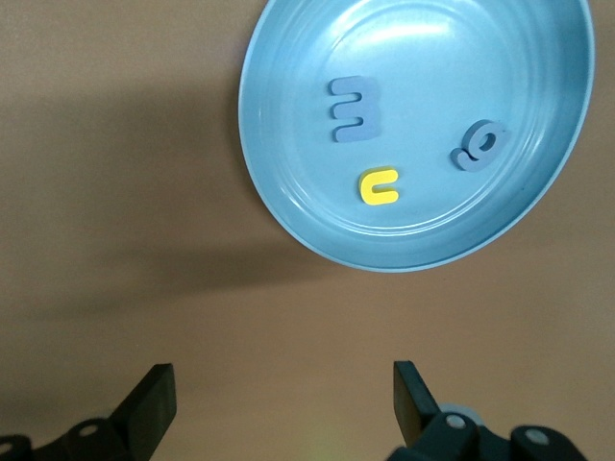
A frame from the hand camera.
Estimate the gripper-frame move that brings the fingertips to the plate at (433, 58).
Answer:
You'd move 8.2 cm right, 15.2 cm up and 6.3 cm forward.
